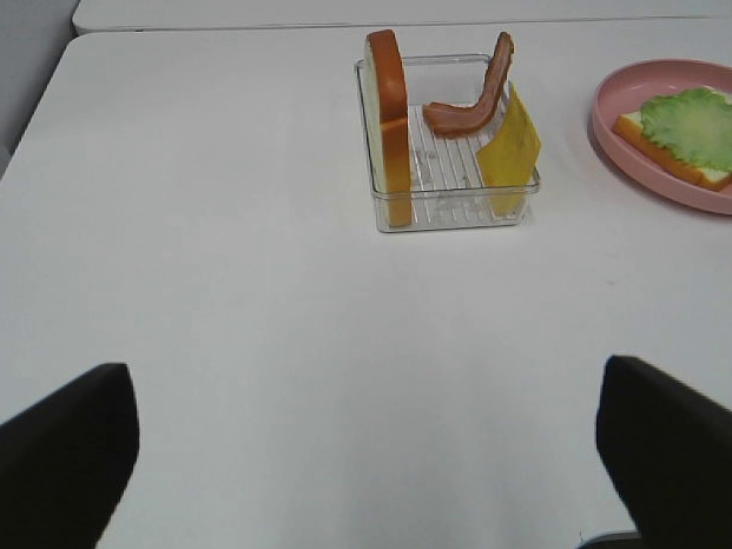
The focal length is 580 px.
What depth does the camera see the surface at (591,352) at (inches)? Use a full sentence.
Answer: From where the picture was taken, the surface at (591,352) is about 16.4 in away.
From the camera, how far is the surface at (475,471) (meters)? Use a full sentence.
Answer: From where the picture was taken, the surface at (475,471) is about 0.364 m away.
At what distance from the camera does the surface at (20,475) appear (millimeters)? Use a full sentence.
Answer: In camera coordinates, the surface at (20,475) has a depth of 84 mm.
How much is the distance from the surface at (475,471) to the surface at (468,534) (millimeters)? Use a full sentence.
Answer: Measured in 3D, the distance from the surface at (475,471) to the surface at (468,534) is 36 mm.
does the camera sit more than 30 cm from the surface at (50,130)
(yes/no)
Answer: Yes
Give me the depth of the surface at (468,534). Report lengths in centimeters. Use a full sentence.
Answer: In this image, the depth of the surface at (468,534) is roughly 34.2 cm.
